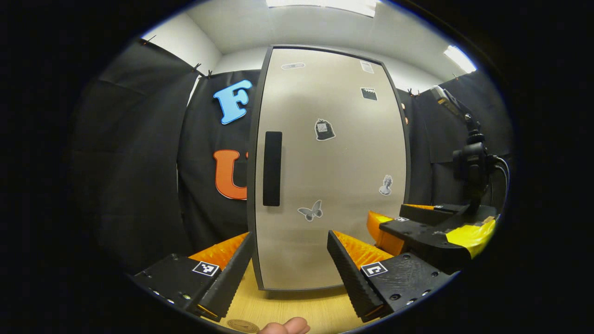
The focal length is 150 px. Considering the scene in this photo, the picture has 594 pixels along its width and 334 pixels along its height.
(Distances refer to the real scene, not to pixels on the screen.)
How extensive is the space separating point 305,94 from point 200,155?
26.68 inches

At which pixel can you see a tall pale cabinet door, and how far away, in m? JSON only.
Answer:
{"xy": [332, 171], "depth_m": 0.287}

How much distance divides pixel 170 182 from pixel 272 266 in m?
0.725

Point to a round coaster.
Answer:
(243, 326)

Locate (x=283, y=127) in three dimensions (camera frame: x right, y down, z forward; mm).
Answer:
(-24, -91, 283)

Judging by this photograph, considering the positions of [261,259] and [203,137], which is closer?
[261,259]

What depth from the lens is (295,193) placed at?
28.1 cm

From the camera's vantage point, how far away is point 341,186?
28.7 cm

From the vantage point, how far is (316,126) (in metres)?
0.289

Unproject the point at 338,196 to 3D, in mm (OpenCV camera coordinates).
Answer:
(87, 65, 285)

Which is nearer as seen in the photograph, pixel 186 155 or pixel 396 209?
pixel 396 209

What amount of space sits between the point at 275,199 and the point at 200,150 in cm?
66.9

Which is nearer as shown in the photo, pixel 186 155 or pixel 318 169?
pixel 318 169

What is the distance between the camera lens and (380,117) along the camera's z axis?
298 millimetres

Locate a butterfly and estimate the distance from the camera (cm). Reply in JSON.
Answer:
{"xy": [311, 211], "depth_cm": 28.1}

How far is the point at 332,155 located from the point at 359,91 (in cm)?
20.7

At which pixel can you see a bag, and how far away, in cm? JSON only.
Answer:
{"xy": [325, 129], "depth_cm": 29.0}

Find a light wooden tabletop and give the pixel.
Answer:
(297, 309)

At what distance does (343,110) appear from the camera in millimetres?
294

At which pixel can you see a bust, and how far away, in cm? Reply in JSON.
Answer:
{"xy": [385, 185], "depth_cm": 29.0}

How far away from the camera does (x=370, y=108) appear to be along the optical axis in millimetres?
298

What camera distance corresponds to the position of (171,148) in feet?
1.964

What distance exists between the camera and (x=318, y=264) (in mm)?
279
